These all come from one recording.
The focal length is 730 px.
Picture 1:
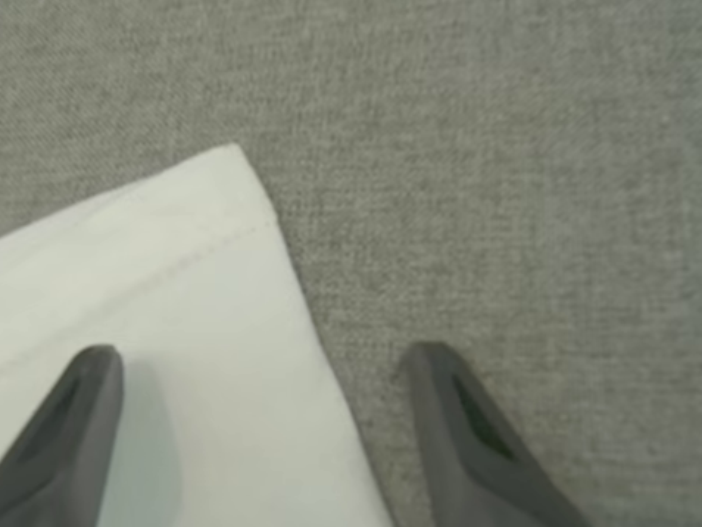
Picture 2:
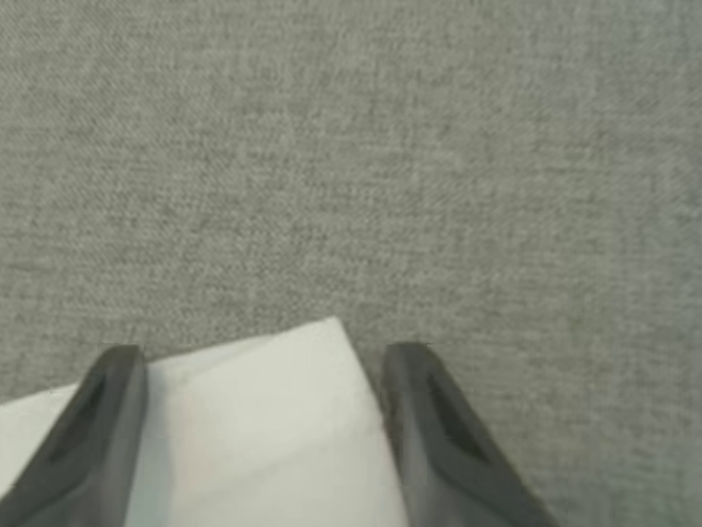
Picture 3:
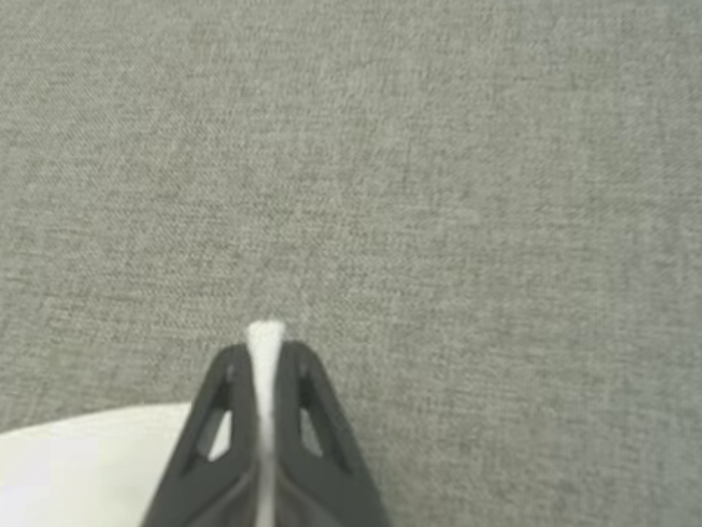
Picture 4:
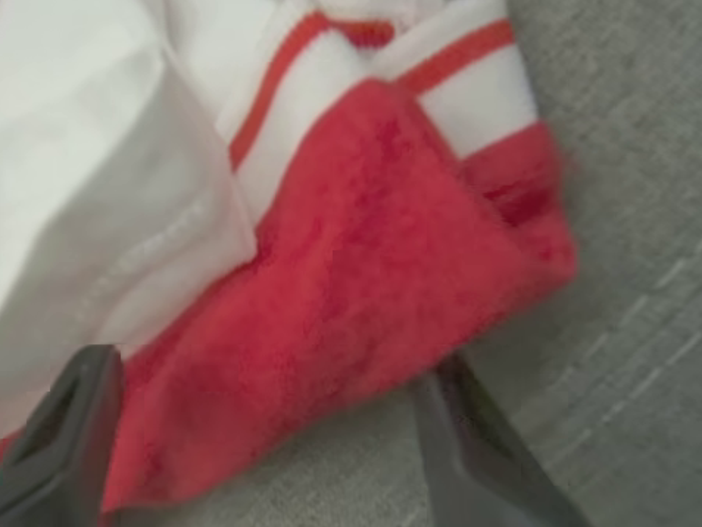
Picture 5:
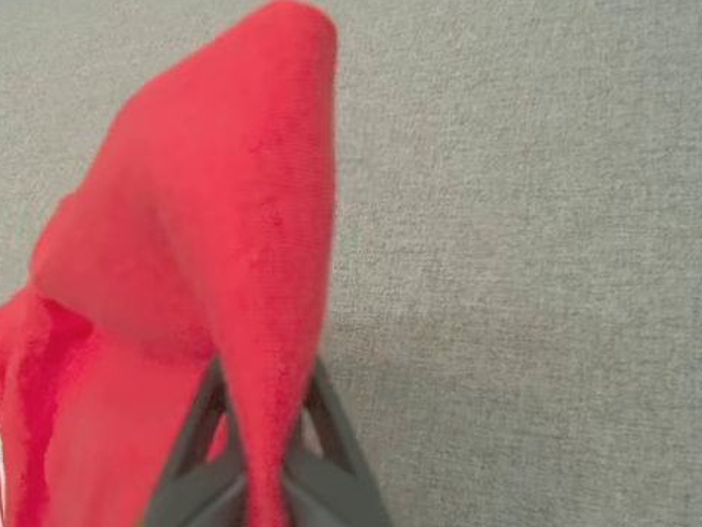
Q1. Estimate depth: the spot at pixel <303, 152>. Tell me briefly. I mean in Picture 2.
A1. 11.2 cm or so.

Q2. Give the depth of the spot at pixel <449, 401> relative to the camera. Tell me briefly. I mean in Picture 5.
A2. The depth is 21.3 cm.

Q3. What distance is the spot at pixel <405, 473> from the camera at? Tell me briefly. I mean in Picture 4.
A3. It's 11.1 cm away.

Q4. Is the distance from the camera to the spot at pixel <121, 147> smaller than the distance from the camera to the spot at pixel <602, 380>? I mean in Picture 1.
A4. No.

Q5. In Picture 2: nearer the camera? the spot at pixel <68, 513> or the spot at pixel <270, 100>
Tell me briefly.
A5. The spot at pixel <68, 513>.

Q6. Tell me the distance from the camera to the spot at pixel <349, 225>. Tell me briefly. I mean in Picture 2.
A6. Around 10.7 cm.

